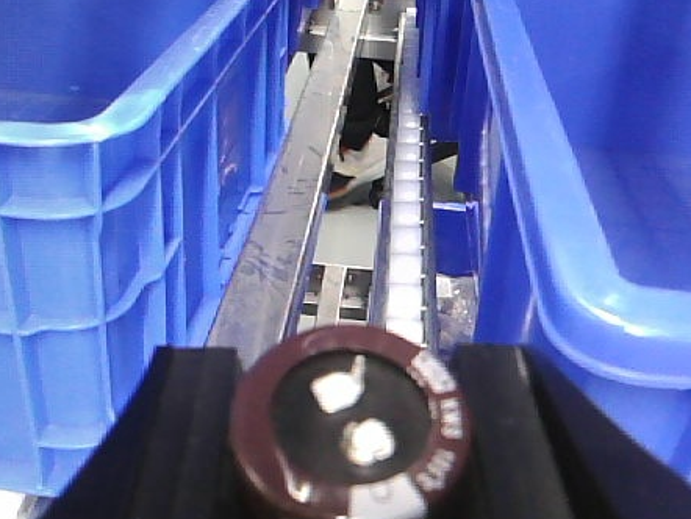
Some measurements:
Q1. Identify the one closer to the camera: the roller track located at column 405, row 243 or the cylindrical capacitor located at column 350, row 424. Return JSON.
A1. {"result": "cylindrical capacitor"}

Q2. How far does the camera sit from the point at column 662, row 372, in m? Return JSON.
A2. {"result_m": 0.180}

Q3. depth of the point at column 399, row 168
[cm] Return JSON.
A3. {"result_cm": 63.4}

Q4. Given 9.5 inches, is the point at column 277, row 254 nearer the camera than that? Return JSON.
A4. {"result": false}

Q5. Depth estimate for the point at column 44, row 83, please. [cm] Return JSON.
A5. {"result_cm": 66.1}

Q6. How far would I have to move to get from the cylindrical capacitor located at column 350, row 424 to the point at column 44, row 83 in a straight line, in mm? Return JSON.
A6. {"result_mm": 652}

